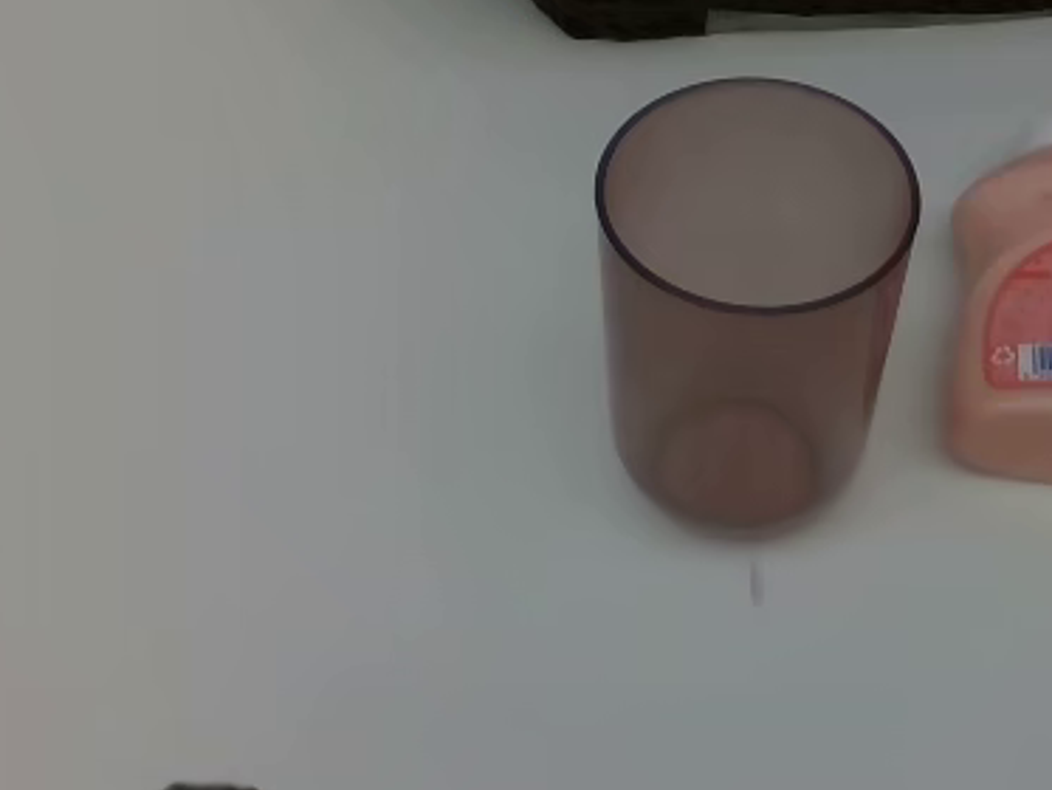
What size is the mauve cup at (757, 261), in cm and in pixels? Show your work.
Actual size ≈ 10.7 cm
Opposite edges: (757, 80), (757, 529)
Size in the image = 529 − 80 = 449 px
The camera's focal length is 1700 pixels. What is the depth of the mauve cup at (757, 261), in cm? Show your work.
Depth = focal length × actual size / size in the image = 1700 × 10.7 / 449 = 40.5 cm
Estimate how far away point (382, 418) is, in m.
0.44
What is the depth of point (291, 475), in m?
0.43
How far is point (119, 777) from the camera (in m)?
0.38
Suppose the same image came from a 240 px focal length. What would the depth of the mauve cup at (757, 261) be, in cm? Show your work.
Depth = focal length × actual size / size in the image = 240 × 10.7 / 449 = 5.7 cm
